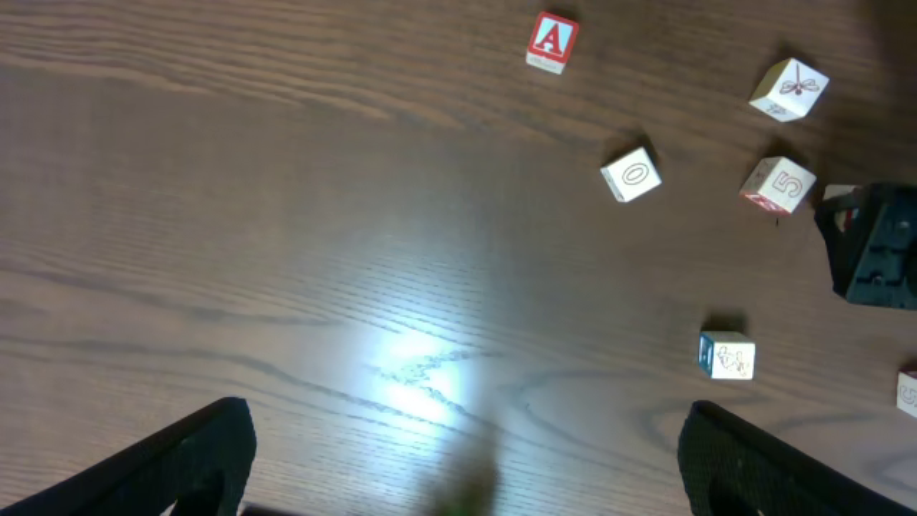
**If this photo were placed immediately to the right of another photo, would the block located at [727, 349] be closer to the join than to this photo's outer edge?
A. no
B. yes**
A. no

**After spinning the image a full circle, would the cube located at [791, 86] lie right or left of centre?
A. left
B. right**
B. right

